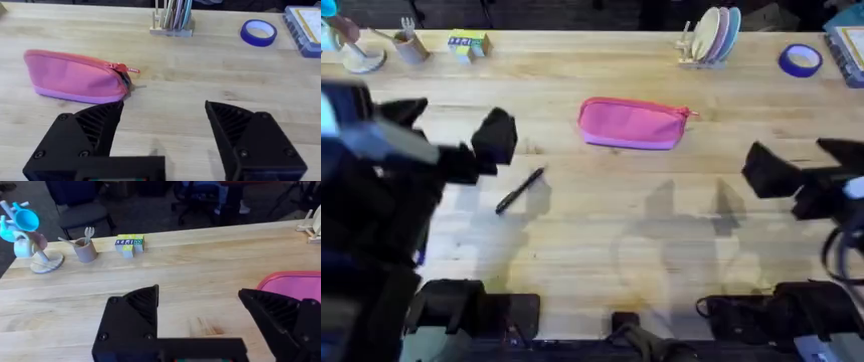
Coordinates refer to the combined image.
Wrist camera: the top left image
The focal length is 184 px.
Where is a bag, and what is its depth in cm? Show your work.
Pixel: (75, 78)
Opposite edges: (28, 69), (130, 86)
Size in pixels = √((130 - 28)² + (86 - 69)²) = 103 px
Actual size ≈ 22.3 cm
Depth = focal length · actual size / size in pixels = 184 · 22.3 / 103 = 39.8 cm
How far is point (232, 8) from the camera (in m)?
2.086
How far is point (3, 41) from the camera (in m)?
0.534
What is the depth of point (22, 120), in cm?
39.5
